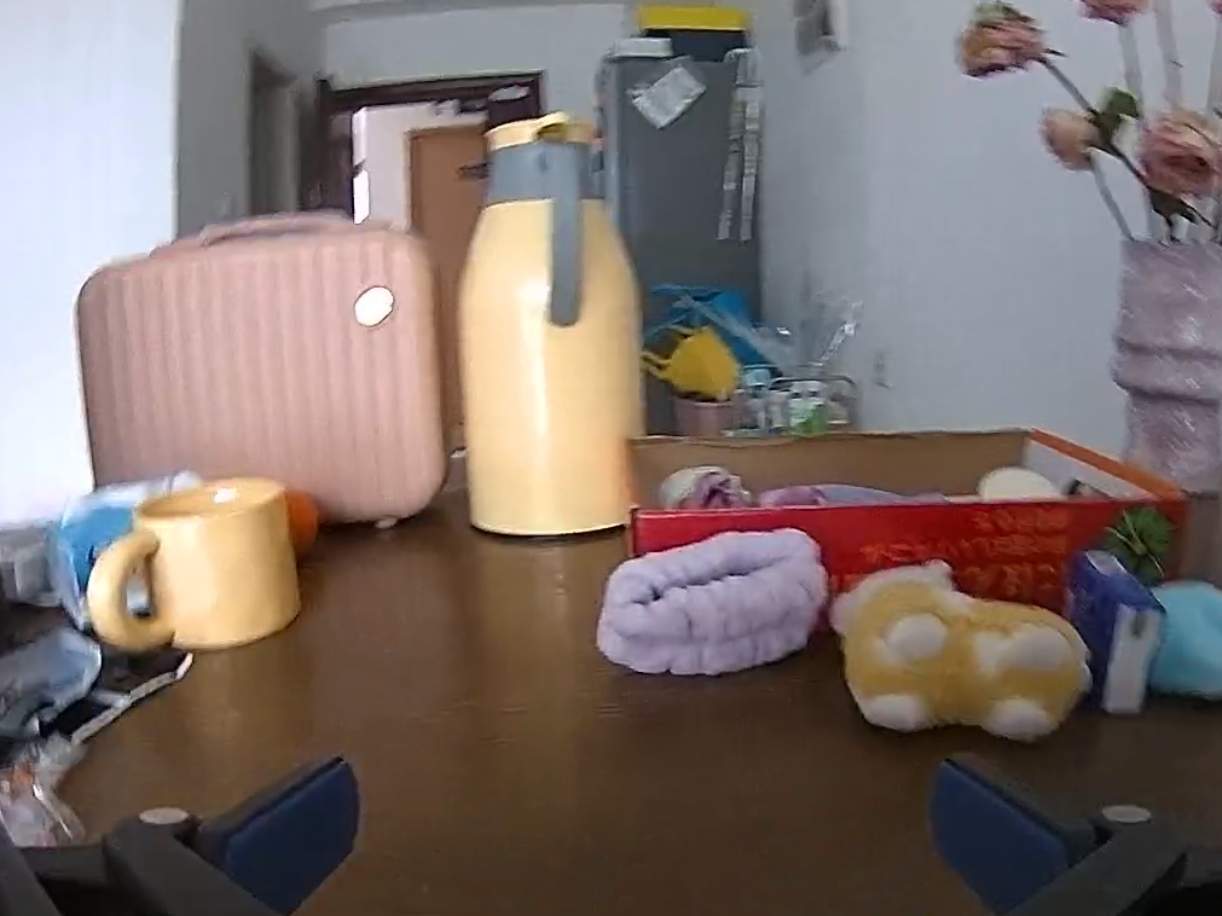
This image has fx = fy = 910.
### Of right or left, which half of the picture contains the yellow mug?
left

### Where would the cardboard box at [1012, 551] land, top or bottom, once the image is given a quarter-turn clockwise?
bottom

